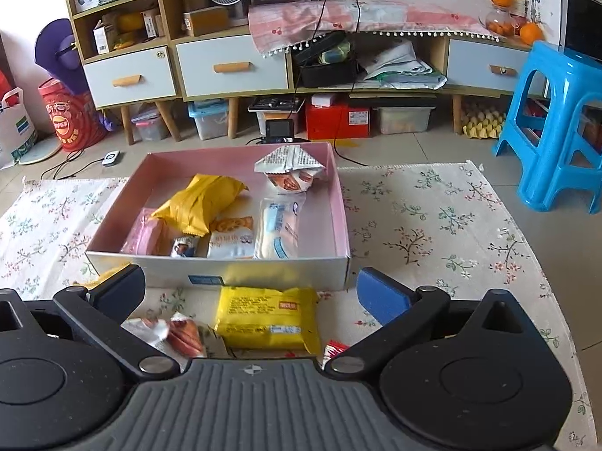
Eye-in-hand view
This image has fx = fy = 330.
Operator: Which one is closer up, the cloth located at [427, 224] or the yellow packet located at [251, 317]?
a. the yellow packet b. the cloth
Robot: a
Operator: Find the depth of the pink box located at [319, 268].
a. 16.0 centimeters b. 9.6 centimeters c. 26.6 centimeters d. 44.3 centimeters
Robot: c
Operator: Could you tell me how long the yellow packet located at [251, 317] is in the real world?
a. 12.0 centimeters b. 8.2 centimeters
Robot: b
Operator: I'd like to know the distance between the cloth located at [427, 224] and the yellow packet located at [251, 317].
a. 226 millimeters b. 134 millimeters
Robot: a
